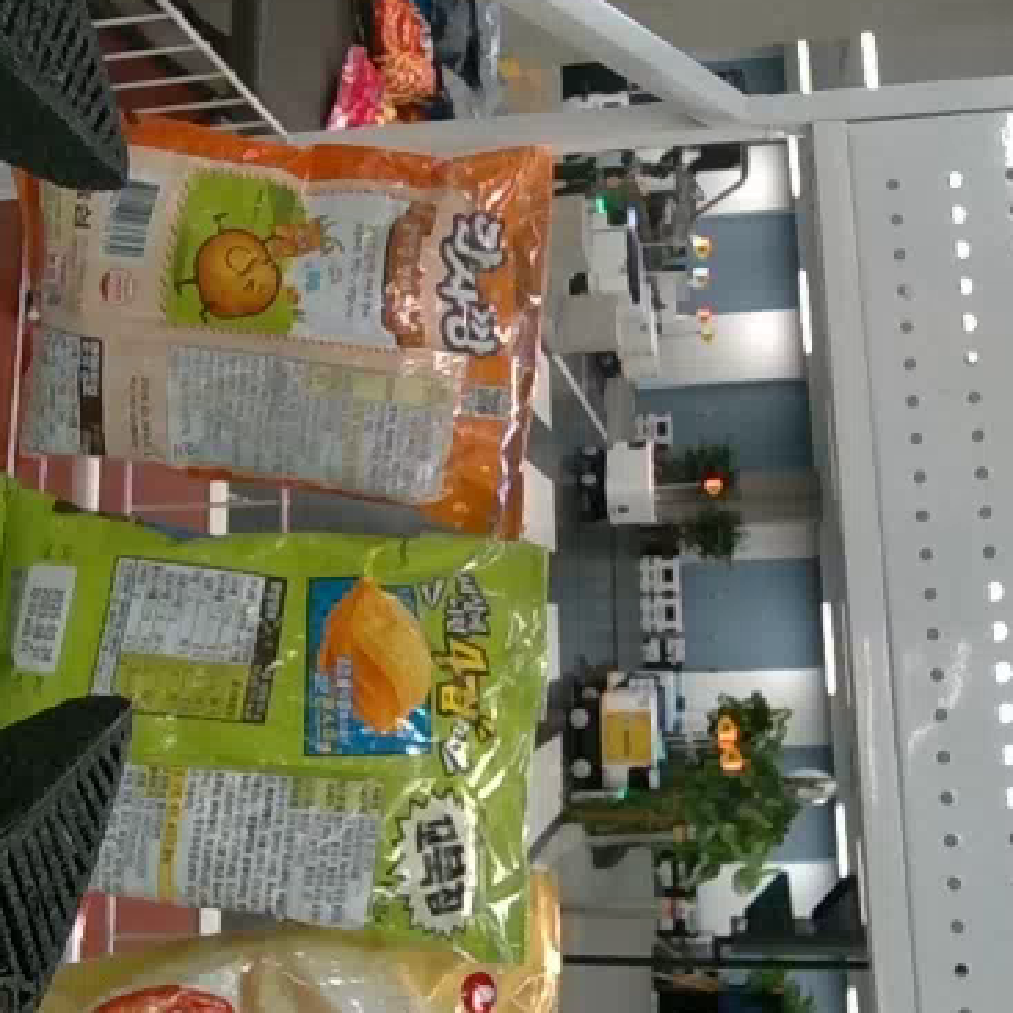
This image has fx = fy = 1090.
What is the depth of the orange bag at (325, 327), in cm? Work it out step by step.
Actual span ~ 20.1 cm
Edge pixels: (38, 306), (537, 343)
Apparent span = sqrt((537 - 38)**2 + (343 - 306)**2) = 500 px
Distance = focal length * actual span / apparent span = 1090 * 20.1 / 500 = 43.8 cm
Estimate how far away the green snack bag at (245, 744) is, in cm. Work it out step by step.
Actual span ~ 14.0 cm
Edge pixels: (225, 905), (273, 536)
Apparent span = sqrt((273 - 225)**2 + (905 - 536)**2) = 372 px
Distance = focal length * actual span / apparent span = 1090 * 14.0 / 372 = 41.0 cm
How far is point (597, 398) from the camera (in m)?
7.948
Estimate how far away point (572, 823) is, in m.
7.342
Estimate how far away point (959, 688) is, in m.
0.431
